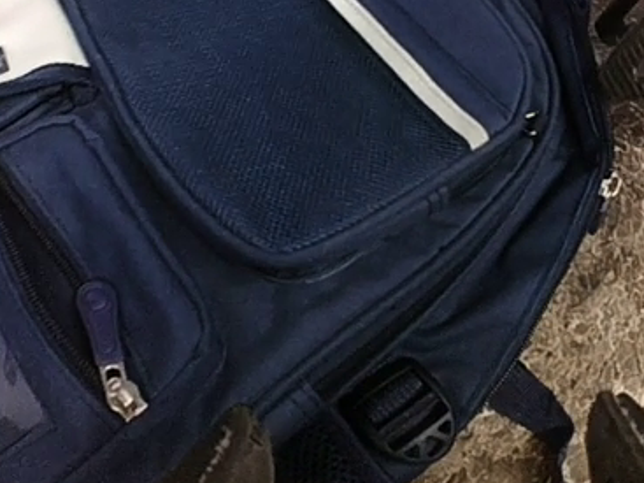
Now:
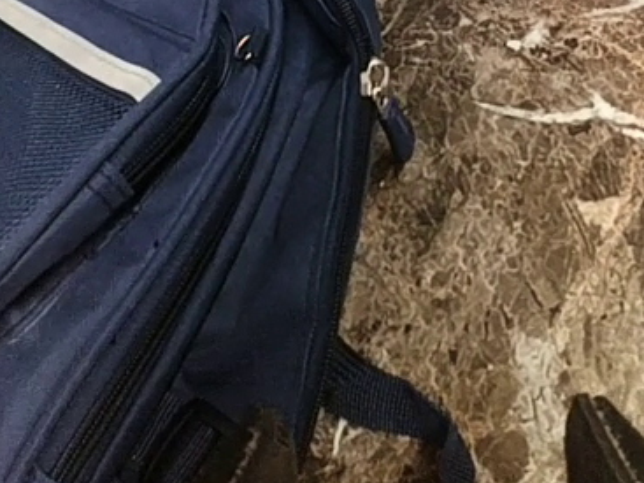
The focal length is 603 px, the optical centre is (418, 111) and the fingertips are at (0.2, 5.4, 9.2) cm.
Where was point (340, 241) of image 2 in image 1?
[552, 287]
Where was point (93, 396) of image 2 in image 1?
[365, 341]
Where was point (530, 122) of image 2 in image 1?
out of view
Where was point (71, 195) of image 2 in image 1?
[414, 201]
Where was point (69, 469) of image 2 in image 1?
[326, 387]
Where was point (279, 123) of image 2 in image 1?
[534, 187]
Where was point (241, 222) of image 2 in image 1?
[487, 247]
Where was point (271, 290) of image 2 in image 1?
[487, 300]
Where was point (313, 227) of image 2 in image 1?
[538, 270]
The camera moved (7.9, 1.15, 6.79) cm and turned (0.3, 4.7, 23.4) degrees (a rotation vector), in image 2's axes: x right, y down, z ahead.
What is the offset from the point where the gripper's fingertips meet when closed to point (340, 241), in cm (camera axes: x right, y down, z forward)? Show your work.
In image 1: (552, 287)
Lens distortion: small
Corrected for the turn = (552, 287) rotated by (-0.3, -4.7, -23.4) degrees = (560, 230)
Shift in x = 560 - 340 = 220 px
Pixels from centre = 560 - 418 = 142 px
Depth = (focal length * move right - pixels from centre * move ahead) / shift = (603 * 7.9 - 142 * 6.79) / 220 = (4763.7 - 964.18) / 220 = 3799.52 / 220 = 17.3 cm
Right of the camera = (x - centre x) * depth / focal length = (340 - 418) * 17.3 / 603 = -2.2 cm
Down from the camera = (y - centre y) * depth / focal length = (241 - 111) * 17.3 / 603 = 3.7 cm
From the fingertips = (right, down, depth) - fingertips = (-2.2, 3.7, 17.3) - (0.2, 5.4, 9.2) = (-2.4, -1.7, 8.1) cm
Between the fingers? no
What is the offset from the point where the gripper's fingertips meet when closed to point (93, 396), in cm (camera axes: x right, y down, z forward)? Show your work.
In image 1: (365, 341)
Lens distortion: too large to triangulate
Depth ~ 12.2 cm
Right of the camera ~ -8.0 cm
Down from the camera ~ 7.0 cm
From the fingertips = (right, down, depth) - fingertips = (-8.0, 7.0, 12.2) - (0.2, 5.4, 9.2) = (-8.2, 1.6, 3.0) cm
Between the fingers? no
